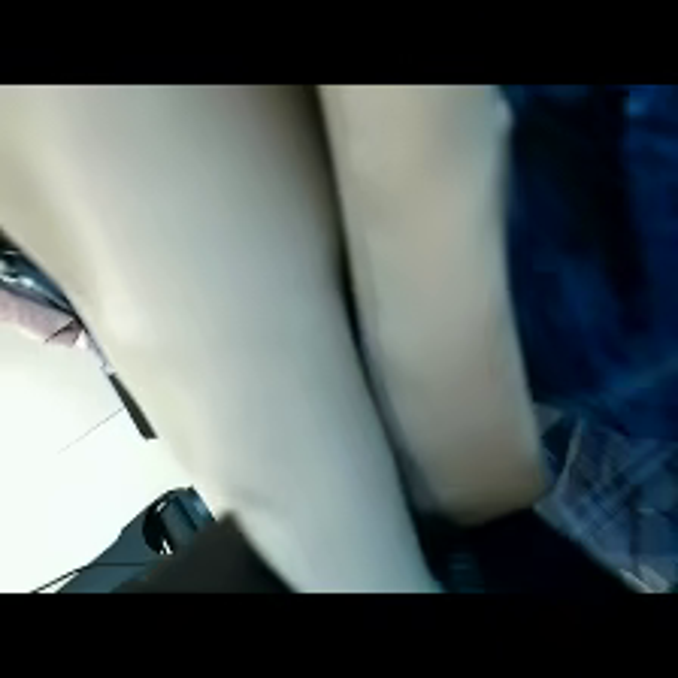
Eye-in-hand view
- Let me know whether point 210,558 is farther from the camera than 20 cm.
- no
